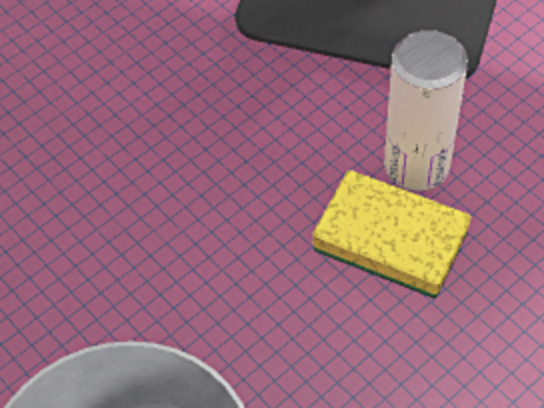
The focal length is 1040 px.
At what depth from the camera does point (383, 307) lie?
781 millimetres

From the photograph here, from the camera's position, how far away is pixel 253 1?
0.95m

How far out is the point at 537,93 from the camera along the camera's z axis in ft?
2.91

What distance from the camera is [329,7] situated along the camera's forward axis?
0.94 meters

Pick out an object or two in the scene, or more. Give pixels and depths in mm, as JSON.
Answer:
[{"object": "can", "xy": [423, 109], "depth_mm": 747}, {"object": "sponge", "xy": [391, 233], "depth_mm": 787}]
